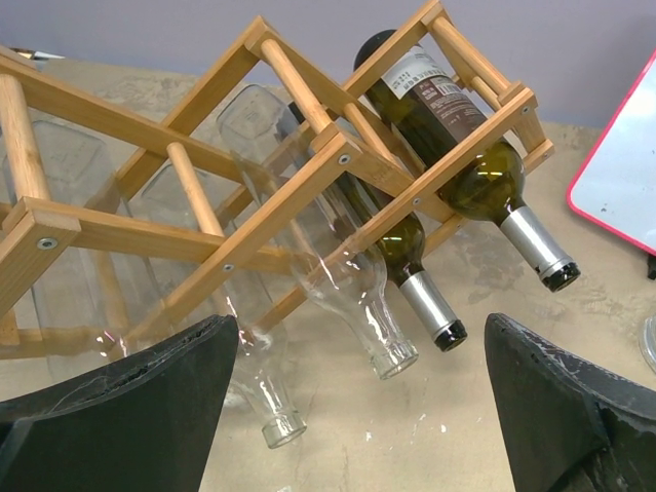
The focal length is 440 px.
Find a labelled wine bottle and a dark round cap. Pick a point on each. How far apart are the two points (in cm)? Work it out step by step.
Labelled wine bottle: pixel (401, 242), depth ≈ 39.5 cm
Dark round cap: pixel (453, 337), depth ≈ 36.9 cm
Offset in the image plane ≈ 9.0 cm
Depth offset = 39.5 − 36.9 = 2.6 cm
Distance = √(offset in the image plane² + depth offset²) = √(9.0² + 2.6²) = 9.4 cm
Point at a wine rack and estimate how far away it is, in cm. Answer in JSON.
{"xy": [41, 225], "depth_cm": 18.6}
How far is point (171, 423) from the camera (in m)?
0.100
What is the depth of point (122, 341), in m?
0.247
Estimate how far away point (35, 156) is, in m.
0.213
